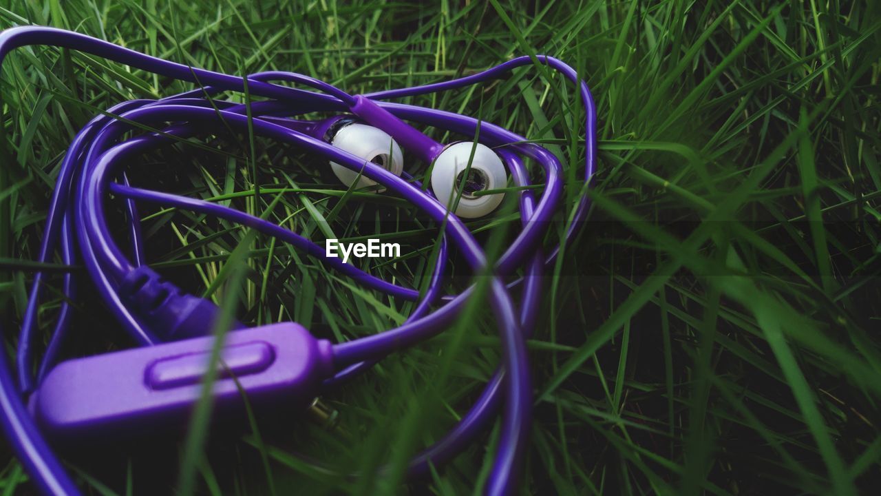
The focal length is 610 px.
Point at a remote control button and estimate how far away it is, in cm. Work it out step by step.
Pixel: (200, 361)
Opposite edges: (146, 377), (274, 353)
Size in pixels = sqrt((274 - 146)^2 + (377 - 353)^2) = 130 px
Real size: about 1.4 cm
Distance = focal length * real size / size in pixels = 610 * 1.4 / 130 = 6.6 cm
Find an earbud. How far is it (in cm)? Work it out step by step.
Pixel: (471, 182)
Opposite edges: (444, 149), (493, 209)
Size in pixels = sqrt((493 - 444)^2 + (209 - 149)^2) = 77 px
Real size: about 1.2 cm
Distance = focal length * real size / size in pixels = 610 * 1.2 / 77 = 9.5 cm
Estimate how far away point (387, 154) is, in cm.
9.8
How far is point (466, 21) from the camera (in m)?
0.130
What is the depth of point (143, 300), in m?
0.076
